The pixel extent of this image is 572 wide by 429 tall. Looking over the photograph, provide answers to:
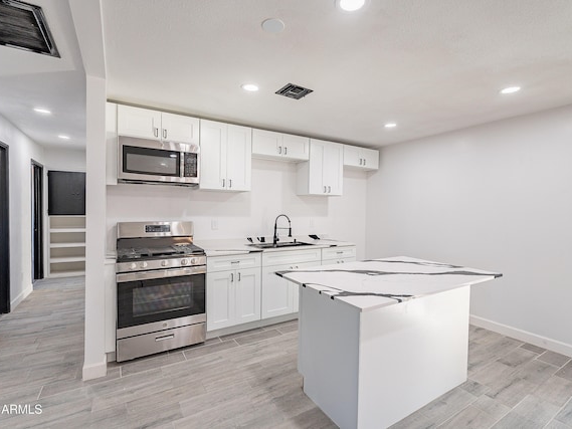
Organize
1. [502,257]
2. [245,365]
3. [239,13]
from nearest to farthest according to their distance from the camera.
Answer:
1. [239,13]
2. [245,365]
3. [502,257]

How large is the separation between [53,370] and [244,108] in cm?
292

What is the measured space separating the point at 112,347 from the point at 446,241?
3921 millimetres

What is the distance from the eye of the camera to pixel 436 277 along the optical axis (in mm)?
2013

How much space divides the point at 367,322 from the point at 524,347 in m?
2.42

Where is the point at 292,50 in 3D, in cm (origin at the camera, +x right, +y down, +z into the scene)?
(4, -108, 194)

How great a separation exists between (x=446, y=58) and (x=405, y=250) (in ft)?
9.69

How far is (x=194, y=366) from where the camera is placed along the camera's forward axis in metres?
2.59

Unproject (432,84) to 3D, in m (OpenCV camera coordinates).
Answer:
(1.22, -1.08, 2.42)

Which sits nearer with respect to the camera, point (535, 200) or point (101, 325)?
point (101, 325)

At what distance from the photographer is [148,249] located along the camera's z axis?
304cm

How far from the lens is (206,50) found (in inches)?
77.8

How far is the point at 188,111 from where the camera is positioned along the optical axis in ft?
10.6

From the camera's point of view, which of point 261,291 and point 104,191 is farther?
point 261,291

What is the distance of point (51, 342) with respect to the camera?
3.05 meters

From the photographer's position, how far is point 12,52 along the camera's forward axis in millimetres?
2116

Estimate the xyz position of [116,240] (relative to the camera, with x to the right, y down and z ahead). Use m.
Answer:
(-1.80, 0.28, 3.17)

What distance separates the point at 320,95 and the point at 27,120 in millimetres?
3696

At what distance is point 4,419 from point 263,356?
1.82m

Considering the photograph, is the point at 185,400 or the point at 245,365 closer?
the point at 185,400

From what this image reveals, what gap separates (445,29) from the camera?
5.48ft

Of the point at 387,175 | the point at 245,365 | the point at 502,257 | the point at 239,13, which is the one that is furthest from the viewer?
the point at 387,175

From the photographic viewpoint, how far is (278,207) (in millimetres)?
4178
